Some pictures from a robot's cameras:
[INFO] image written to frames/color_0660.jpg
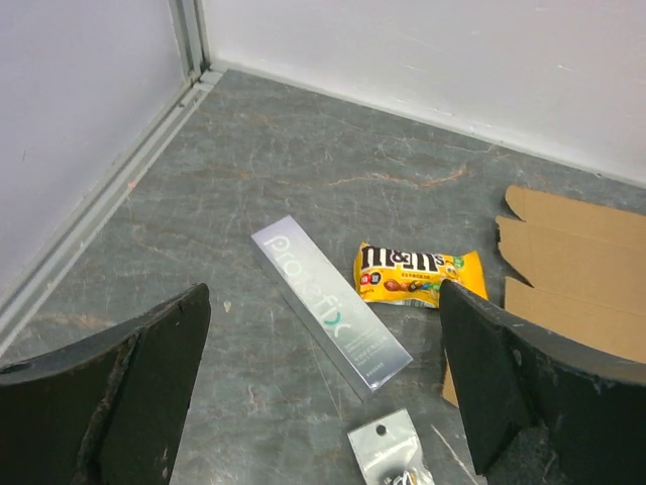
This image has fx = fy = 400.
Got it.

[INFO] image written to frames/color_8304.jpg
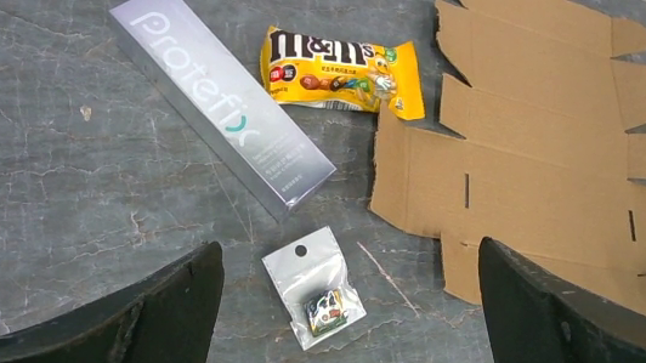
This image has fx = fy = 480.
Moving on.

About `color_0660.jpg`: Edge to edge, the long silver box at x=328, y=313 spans 2.1in.
